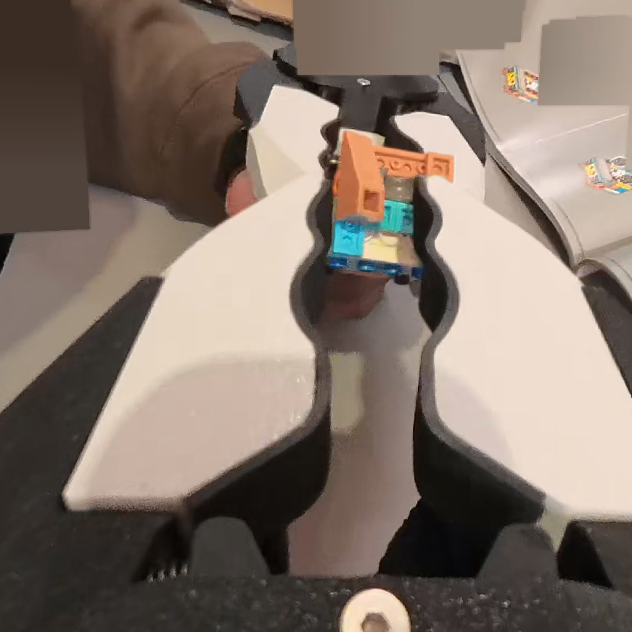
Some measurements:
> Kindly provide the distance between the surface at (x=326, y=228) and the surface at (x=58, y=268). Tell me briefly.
About 0.275 meters apart.
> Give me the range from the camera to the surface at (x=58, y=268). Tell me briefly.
0.354 meters or so.
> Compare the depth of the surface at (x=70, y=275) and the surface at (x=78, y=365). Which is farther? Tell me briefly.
Probably the surface at (x=70, y=275).
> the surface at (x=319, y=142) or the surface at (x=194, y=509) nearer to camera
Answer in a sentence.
The surface at (x=194, y=509) is closest.
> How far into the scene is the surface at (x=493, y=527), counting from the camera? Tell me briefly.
Approximately 0.074 meters.
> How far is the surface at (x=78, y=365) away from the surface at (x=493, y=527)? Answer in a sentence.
That's roughly 0.057 meters.
